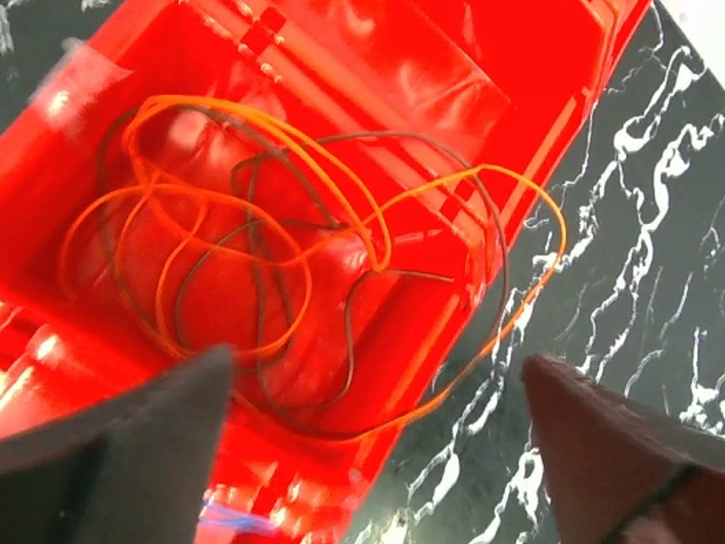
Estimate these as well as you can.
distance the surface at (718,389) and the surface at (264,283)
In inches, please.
13.0
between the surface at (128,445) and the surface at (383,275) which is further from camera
surface at (383,275)
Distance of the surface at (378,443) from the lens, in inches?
8.8
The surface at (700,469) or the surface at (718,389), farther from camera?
surface at (718,389)
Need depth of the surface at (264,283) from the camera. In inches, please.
9.9
